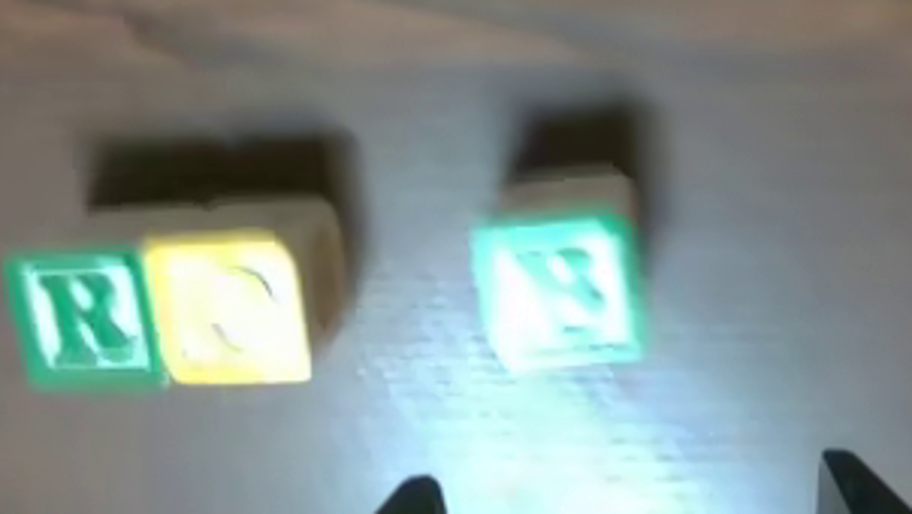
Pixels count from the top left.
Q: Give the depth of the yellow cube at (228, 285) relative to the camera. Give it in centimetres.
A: 19.4 cm
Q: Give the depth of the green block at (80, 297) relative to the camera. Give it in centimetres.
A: 19.6 cm
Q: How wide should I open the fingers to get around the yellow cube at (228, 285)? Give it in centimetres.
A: 3.2 cm
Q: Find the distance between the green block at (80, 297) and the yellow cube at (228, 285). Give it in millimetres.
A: 31 mm
